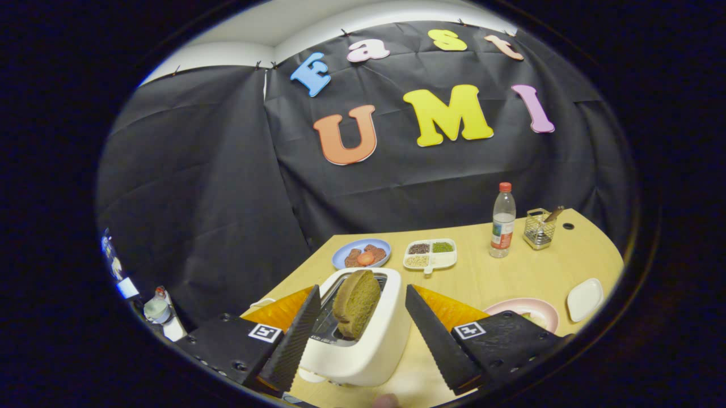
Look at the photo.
- How far does the camera sit from the toaster at (x=363, y=340)?
- 13.3 cm
- Looking at this photo, is point (x=293, y=281) farther from the camera than point (x=385, y=316)?
- Yep
- How much distance lies between the table at (x=482, y=277) and the toaster at (x=363, y=340), point to point?
- 37.1 cm
- Distance from point (x=471, y=192) to point (x=219, y=154)?
- 116.2 cm
- What is the depth value of the table at (x=482, y=277)?
- 35.9 cm
- Tell me the distance from the viewpoint to point (x=361, y=161).
- 83.1 cm
- Distance, point (x=268, y=121) to point (x=293, y=281)?
- 92.2 cm
- Could you estimate how far point (x=268, y=121) is from the camera?
- 79.4 cm
